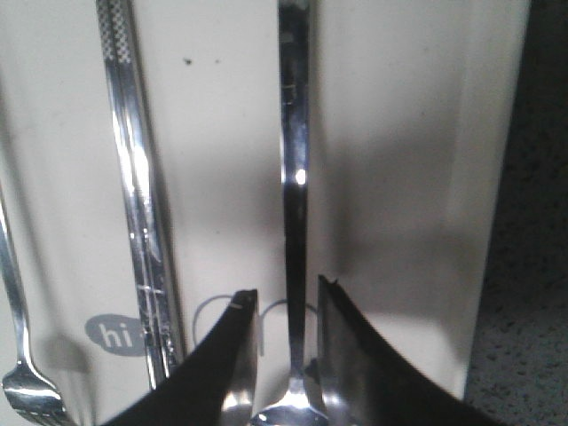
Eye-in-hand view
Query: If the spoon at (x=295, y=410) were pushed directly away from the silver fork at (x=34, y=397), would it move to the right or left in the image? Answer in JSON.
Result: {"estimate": "right"}
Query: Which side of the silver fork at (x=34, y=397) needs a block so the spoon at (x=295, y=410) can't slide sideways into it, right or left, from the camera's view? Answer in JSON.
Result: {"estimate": "right"}
